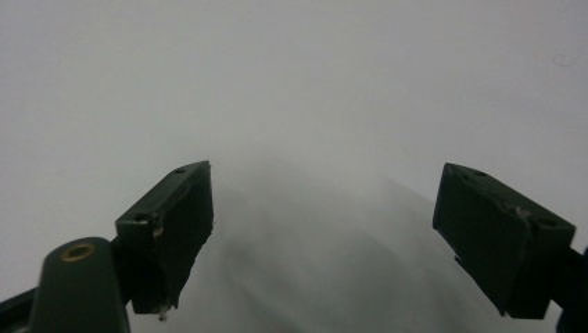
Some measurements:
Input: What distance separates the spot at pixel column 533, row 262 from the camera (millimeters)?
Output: 66 mm
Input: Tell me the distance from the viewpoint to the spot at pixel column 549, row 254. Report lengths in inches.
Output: 2.6 in
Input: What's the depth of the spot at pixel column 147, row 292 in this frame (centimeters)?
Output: 6.9 cm
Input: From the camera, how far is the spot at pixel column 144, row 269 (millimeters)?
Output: 67 mm
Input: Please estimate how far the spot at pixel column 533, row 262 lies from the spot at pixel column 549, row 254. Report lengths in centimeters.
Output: 0.4 cm
